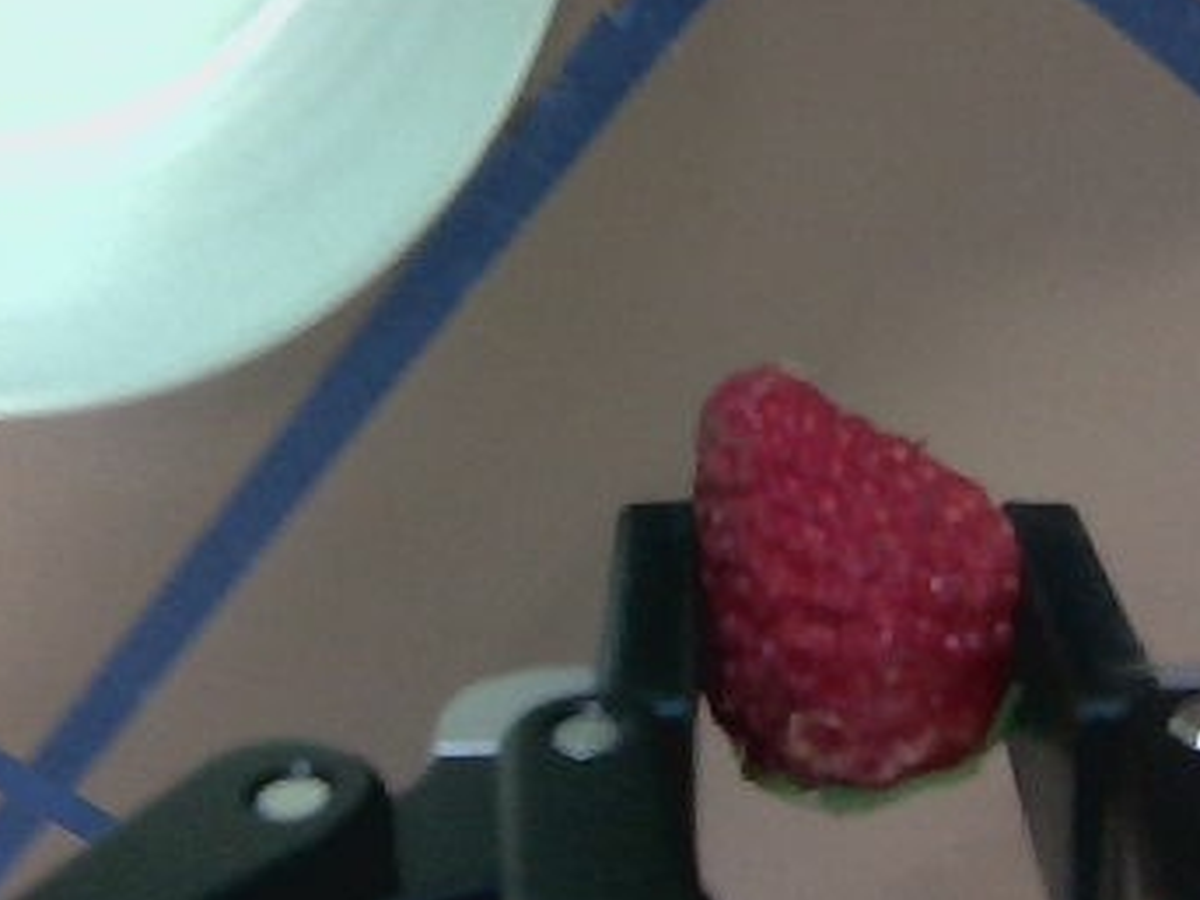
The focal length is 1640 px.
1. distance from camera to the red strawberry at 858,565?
About 13.3 cm.
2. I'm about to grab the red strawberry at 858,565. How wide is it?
2.6 cm
